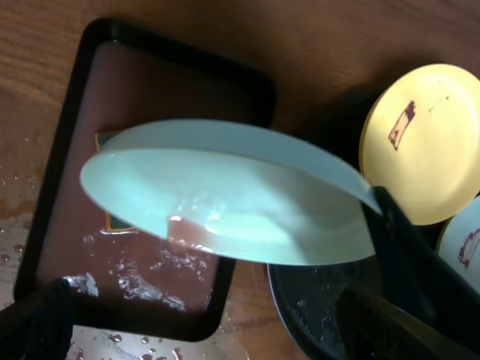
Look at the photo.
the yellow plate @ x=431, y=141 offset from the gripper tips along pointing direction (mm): 305
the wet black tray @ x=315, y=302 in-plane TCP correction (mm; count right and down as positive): (+126, +218)
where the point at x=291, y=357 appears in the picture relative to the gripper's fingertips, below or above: below
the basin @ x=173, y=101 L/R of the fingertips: left
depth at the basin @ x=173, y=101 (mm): 335
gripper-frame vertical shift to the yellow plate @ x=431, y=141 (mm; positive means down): +56
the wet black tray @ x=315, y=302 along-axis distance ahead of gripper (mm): 207
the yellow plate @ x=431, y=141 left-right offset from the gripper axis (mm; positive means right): +272
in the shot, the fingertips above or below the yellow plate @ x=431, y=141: below
